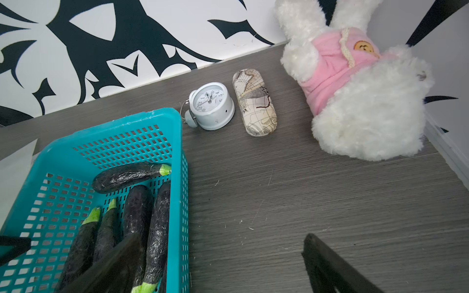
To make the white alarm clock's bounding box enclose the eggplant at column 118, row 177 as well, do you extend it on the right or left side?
left
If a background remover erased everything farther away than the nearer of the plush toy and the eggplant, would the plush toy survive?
yes
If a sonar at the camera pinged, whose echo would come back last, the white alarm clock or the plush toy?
the white alarm clock
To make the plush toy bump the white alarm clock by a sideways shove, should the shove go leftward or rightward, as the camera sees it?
leftward
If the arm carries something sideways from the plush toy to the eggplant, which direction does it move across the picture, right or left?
left
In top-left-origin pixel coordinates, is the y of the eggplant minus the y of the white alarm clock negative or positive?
positive
